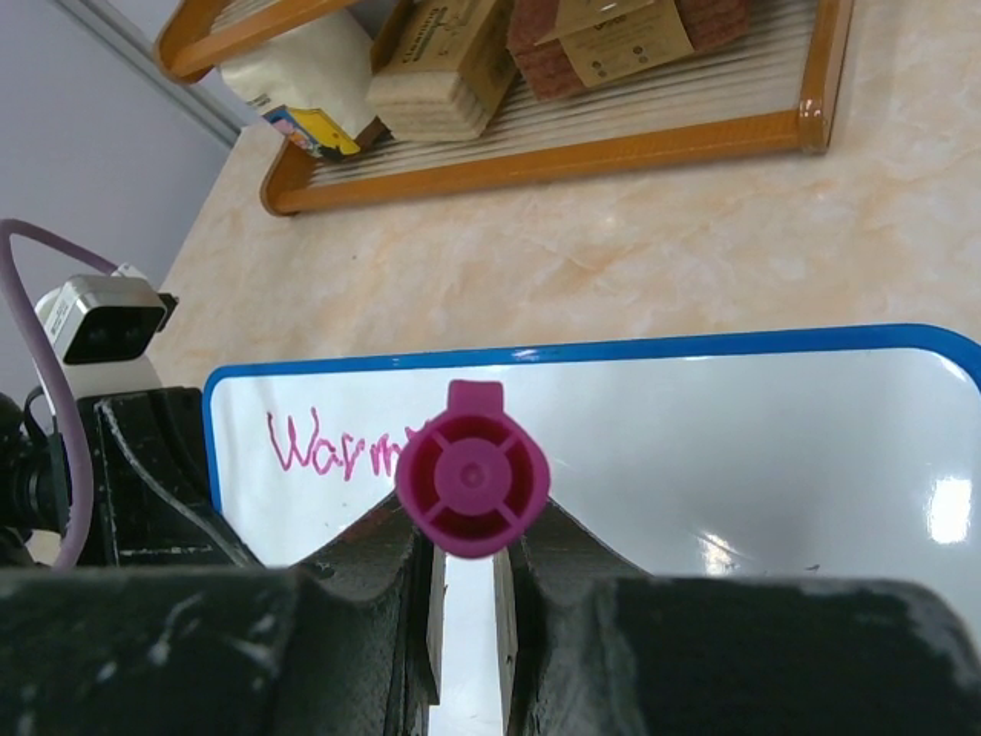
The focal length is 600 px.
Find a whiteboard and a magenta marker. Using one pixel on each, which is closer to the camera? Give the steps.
Whiteboard: at (802, 451), depth ≈ 15.4 cm
Magenta marker: at (471, 476), depth ≈ 7.3 cm
Depths: 7.3 < 15.4
Answer: magenta marker
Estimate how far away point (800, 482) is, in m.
0.154
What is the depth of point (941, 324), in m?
0.262
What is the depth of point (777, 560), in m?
0.159
